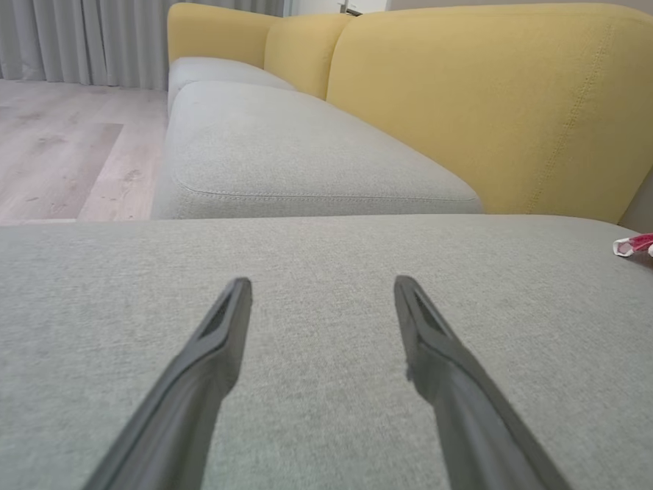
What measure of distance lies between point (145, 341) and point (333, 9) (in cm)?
250.6

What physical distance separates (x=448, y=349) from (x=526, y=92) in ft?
2.41

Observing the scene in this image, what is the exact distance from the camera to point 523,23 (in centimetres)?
68.5

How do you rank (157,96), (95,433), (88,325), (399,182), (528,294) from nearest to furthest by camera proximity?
1. (95,433)
2. (88,325)
3. (528,294)
4. (399,182)
5. (157,96)

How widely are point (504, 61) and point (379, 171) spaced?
1.179 feet

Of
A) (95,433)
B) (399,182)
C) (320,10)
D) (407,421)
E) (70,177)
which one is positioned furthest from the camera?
(320,10)

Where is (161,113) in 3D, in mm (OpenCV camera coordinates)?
(-1074, -854, 2334)

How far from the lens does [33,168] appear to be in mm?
1265

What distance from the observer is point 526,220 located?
46.9cm

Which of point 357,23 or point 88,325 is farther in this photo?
point 357,23

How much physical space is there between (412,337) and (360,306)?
133 millimetres

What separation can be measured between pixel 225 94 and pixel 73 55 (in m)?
2.71

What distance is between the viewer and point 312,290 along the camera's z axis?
0.751 feet

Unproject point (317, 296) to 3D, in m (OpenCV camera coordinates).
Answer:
(-0.006, 0.032, 0.222)

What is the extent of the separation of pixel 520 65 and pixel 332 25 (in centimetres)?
107.1

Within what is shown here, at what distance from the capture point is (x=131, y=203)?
115.8 centimetres

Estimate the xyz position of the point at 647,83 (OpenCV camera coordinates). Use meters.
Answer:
(0.531, -0.268, 0.589)

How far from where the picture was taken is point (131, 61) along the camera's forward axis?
9.720 feet

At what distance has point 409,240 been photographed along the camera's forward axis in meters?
0.33

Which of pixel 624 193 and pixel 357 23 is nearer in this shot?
pixel 624 193

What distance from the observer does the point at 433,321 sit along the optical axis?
87 millimetres

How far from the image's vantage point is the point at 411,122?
0.97 metres

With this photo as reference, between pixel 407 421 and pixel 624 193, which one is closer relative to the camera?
pixel 407 421
